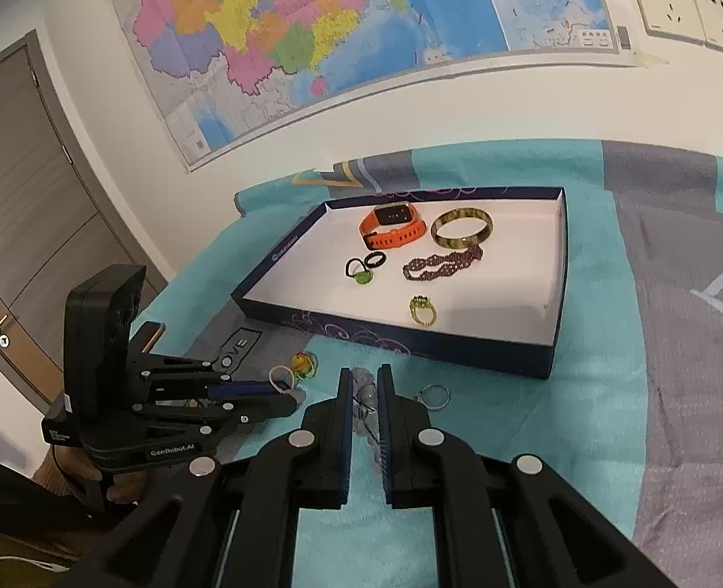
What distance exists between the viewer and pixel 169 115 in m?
0.595

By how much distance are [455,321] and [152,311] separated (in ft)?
1.596

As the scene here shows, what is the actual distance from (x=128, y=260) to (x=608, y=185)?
1.633 metres

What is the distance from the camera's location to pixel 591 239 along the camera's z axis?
0.221 meters

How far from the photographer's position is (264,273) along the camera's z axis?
348mm

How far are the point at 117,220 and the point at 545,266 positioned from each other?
5.139 feet

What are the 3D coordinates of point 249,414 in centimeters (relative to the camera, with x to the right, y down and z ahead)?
(-7.3, 7.8, 18.8)

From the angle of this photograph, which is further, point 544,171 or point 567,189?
point 544,171

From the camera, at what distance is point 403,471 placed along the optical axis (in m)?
0.068

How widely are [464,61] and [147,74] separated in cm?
74.8

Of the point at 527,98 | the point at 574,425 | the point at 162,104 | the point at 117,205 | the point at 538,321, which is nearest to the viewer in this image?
the point at 574,425

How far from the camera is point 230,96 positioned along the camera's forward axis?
1.588 ft

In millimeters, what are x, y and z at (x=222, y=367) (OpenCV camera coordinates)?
(-136, 71, 284)

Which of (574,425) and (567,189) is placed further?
(567,189)

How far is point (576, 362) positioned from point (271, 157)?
59.0 cm

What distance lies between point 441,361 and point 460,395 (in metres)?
0.030

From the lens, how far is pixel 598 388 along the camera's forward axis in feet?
0.459

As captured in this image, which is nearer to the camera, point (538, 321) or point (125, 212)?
point (538, 321)

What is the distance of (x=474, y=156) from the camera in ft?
1.182

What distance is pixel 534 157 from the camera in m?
0.317

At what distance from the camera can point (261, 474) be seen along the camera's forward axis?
0.203 ft

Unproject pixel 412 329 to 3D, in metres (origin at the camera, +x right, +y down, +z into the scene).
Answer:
(0.031, 0.021, 0.191)

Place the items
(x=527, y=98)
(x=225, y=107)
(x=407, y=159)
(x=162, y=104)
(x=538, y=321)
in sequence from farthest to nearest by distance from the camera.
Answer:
1. (x=162, y=104)
2. (x=225, y=107)
3. (x=407, y=159)
4. (x=527, y=98)
5. (x=538, y=321)
